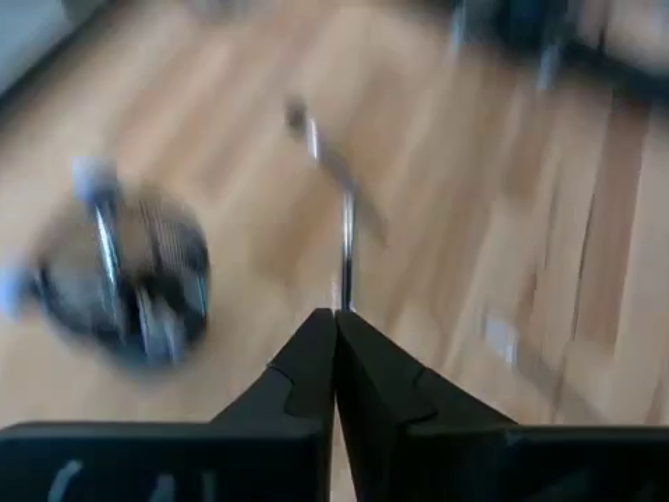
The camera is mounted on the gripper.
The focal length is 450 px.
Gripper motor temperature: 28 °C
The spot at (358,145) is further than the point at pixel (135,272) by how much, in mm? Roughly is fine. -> 176 millimetres
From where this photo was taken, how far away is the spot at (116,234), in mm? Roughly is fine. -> 243 millimetres
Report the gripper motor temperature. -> The gripper motor temperature is 28 °C.
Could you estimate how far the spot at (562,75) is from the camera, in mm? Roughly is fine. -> 517 millimetres
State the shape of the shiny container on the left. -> It looks round from above.
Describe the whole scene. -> A blurry view looks down on a light brown wooden surface, with black gripper fingers meeting at the bottom. A thin, shiny metallic item lies just beyond the fingertips, and a round, shiny container with items in it sits to the left. Dark, indistinct objects are at the upper right.
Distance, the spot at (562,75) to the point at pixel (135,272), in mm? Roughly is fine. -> 497 millimetres
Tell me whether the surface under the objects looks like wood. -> Yes, it does.
